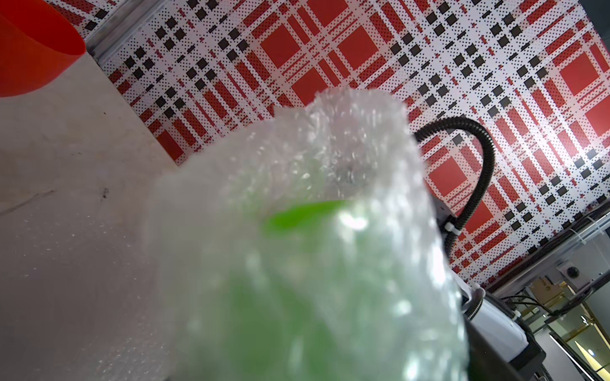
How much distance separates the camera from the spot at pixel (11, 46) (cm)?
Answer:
28.4
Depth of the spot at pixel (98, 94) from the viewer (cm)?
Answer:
59.4
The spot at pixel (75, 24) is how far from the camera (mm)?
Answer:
637
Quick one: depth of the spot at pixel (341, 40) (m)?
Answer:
0.632
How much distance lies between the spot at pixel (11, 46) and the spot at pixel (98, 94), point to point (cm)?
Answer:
34.1
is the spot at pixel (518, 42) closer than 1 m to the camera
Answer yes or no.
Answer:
yes
